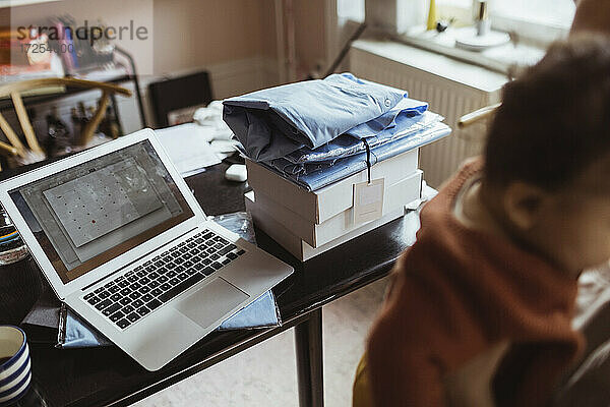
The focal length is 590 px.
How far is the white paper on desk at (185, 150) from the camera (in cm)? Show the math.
Opposite edges: (163, 149), (213, 131)
Real span ≈ 14.2 cm
Span in the image = sqrt((213 - 163)^2 + (149 - 131)^2) = 53 px
Distance = focal length * real span / span in the image = 590 * 14.2 / 53 = 158.1 cm
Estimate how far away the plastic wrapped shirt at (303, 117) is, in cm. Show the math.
Opposite edges: (233, 134), (405, 91)
Real span ≈ 32.3 cm
Span in the image = sqrt((405 - 233)^2 + (134 - 91)^2) = 177 px
Distance = focal length * real span / span in the image = 590 * 32.3 / 177 = 107.7 cm
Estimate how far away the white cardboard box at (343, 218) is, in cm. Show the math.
Opposite edges: (254, 206), (421, 183)
Real span ≈ 32.3 cm
Span in the image = sqrt((421 - 254)^2 + (206 - 183)^2) = 169 px
Distance = focal length * real span / span in the image = 590 * 32.3 / 169 = 112.8 cm
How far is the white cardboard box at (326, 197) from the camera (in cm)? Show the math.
Opposite edges: (249, 184), (420, 171)
Real span ≈ 32.0 cm
Span in the image = sqrt((420 - 249)^2 + (184 - 171)^2) = 171 px
Distance = focal length * real span / span in the image = 590 * 32.0 / 171 = 110.4 cm
